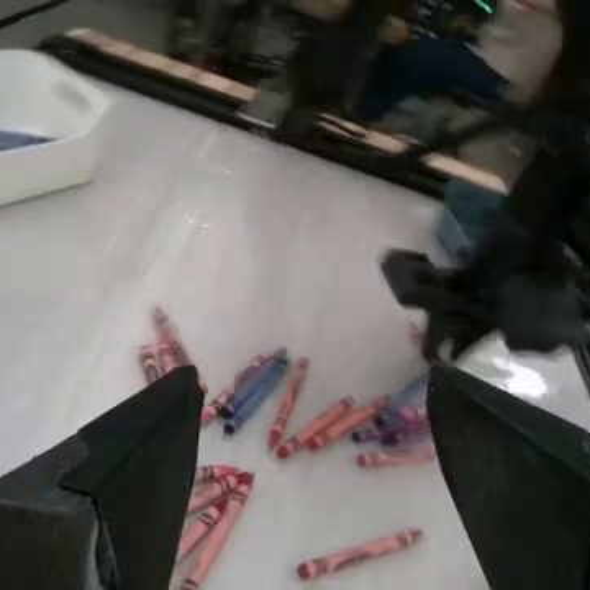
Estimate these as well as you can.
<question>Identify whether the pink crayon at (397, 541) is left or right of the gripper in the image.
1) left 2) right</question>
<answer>2)</answer>
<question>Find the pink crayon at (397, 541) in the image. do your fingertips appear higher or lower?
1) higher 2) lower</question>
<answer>1)</answer>
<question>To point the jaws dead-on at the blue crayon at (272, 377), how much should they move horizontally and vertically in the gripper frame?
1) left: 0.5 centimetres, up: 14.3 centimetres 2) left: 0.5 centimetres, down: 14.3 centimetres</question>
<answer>2)</answer>
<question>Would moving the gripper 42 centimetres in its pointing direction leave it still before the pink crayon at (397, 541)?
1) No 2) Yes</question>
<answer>1)</answer>
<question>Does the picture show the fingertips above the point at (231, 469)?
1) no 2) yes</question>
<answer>2)</answer>
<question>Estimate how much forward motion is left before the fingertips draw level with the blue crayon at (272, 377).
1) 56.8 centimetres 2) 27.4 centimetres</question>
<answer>2)</answer>
